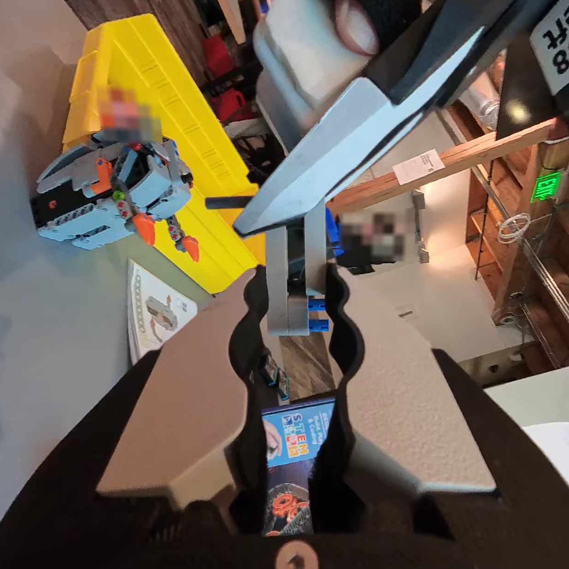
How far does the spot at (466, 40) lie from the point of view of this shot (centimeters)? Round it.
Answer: I'd estimate 12 centimeters.
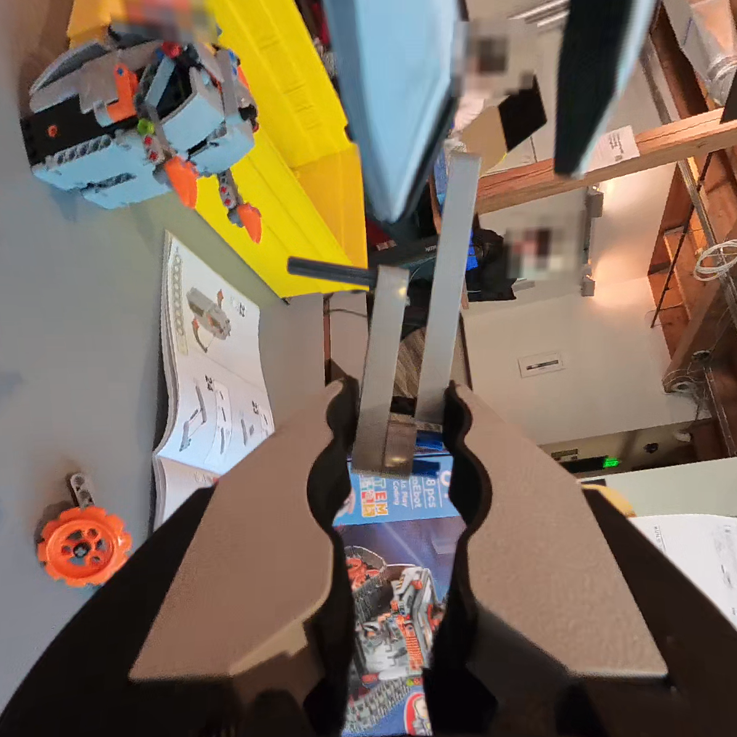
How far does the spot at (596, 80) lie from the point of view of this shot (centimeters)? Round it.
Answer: I'd estimate 12 centimeters.
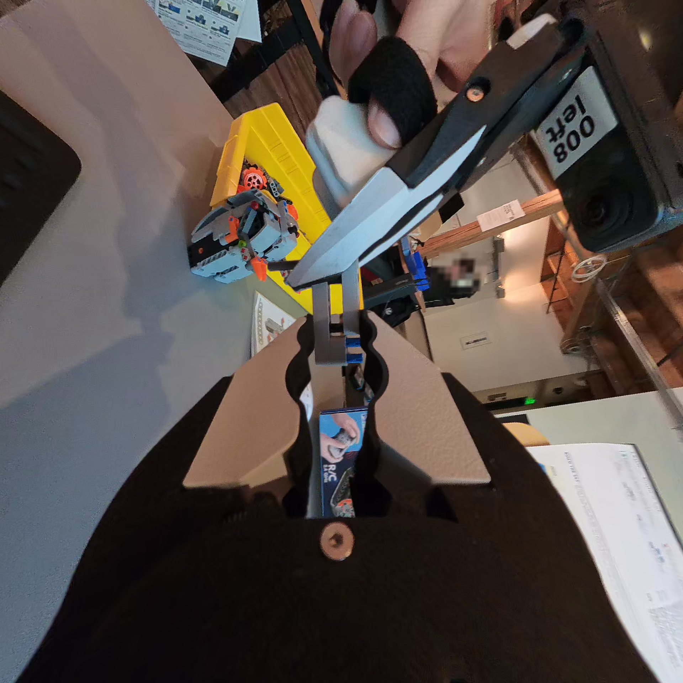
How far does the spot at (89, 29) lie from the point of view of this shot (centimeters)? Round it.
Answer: I'd estimate 29 centimeters.
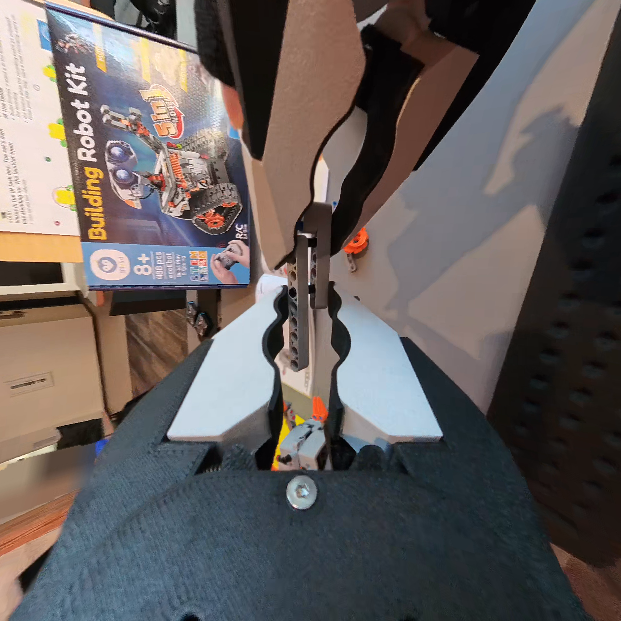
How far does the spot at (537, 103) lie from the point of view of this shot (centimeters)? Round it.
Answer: I'd estimate 20 centimeters.
